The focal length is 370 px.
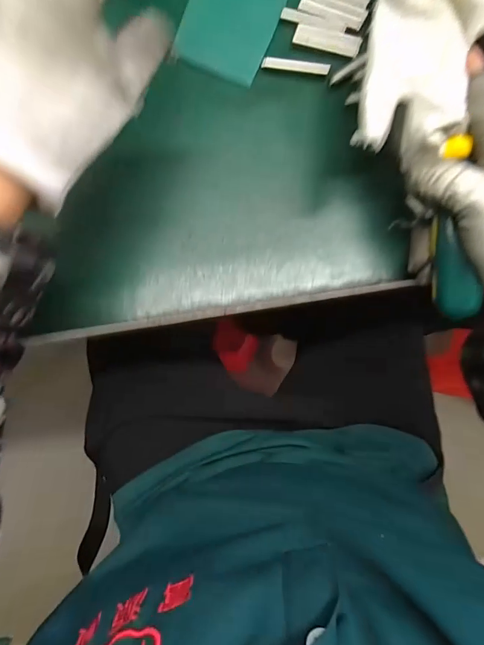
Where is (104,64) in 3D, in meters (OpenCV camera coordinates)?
(-0.056, -0.105, 0.149)

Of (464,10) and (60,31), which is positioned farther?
(464,10)

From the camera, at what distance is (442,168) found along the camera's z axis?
0.678 feet

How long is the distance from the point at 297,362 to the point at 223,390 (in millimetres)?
96

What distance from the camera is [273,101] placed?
0.884 feet

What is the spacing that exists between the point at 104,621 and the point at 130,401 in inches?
9.02

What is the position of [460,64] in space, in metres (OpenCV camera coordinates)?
(0.120, -0.142, 0.202)

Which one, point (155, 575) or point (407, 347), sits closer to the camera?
point (155, 575)

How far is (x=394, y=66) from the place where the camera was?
0.655 feet

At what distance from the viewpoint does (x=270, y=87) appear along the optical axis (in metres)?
0.269

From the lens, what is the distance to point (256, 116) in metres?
0.269

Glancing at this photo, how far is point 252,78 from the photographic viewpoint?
0.267 m

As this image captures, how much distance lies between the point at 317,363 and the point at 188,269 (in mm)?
243

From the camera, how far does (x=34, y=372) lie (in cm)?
41.2

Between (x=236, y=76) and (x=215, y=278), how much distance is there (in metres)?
0.149

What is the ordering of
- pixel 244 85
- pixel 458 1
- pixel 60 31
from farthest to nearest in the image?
pixel 244 85 > pixel 458 1 > pixel 60 31

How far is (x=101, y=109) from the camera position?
15.6 cm

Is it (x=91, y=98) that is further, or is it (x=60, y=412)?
(x=60, y=412)

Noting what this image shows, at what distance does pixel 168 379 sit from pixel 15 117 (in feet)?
1.045

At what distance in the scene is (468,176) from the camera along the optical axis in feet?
0.656

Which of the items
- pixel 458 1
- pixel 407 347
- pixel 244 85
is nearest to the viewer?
pixel 458 1

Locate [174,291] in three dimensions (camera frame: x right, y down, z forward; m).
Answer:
(-0.046, -0.021, 0.250)

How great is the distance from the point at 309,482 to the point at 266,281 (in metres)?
0.160
